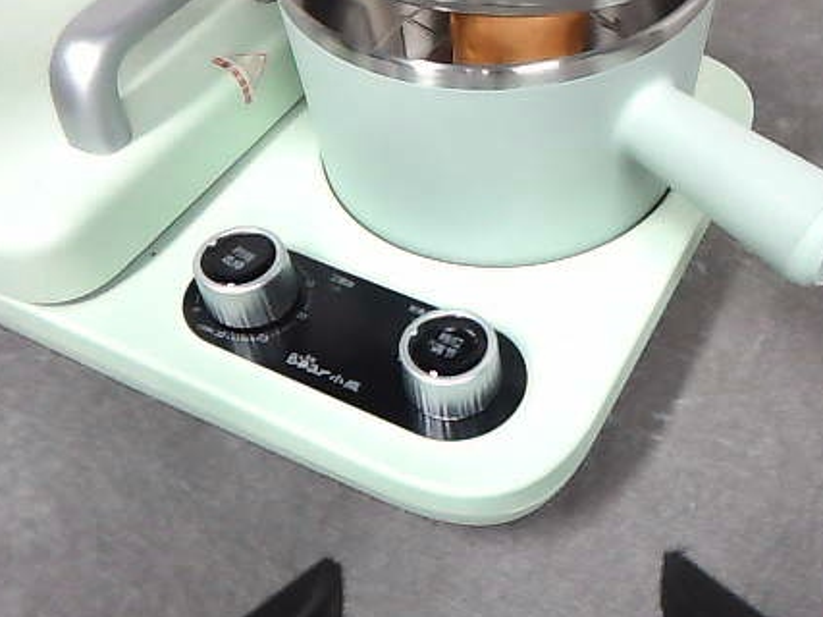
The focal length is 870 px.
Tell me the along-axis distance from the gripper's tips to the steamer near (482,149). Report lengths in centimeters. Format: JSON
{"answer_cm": 18.6}

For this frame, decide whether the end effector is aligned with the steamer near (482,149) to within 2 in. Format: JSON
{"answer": true}

